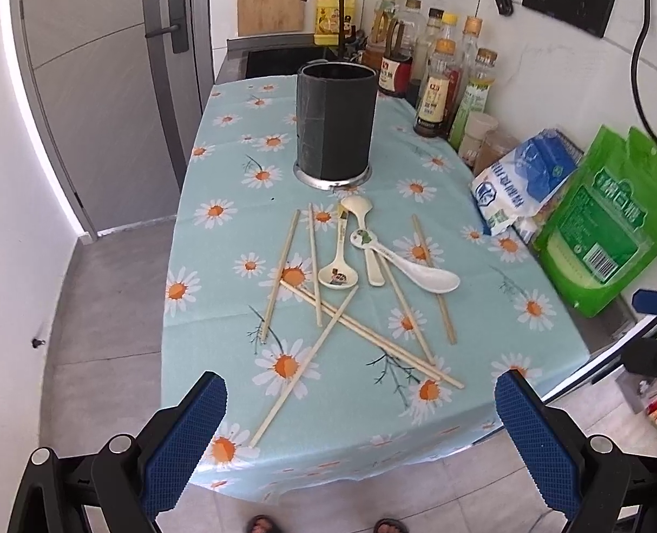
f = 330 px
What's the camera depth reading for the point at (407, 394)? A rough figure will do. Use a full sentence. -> The point at (407, 394) lies at roughly 28 cm from the camera.
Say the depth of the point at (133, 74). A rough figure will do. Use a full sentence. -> The camera's distance to the point at (133, 74) comes out to 106 cm.
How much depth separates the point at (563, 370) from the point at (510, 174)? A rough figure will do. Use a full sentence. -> Behind the point at (563, 370), at a greater camera distance, sits the point at (510, 174), by 12 cm.
